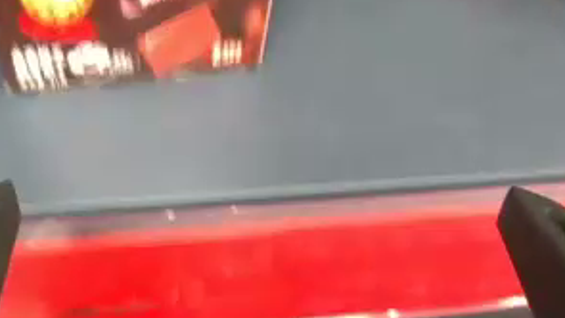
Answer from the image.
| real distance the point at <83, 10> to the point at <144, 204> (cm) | 6.3 |
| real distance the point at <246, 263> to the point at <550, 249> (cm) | 10.8 |
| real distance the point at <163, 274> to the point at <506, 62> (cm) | 15.8 |
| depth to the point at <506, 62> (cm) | 25.9 |
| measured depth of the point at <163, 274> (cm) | 19.3 |
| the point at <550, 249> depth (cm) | 11.0 |
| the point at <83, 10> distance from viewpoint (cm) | 19.5 |
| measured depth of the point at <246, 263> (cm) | 19.9 |
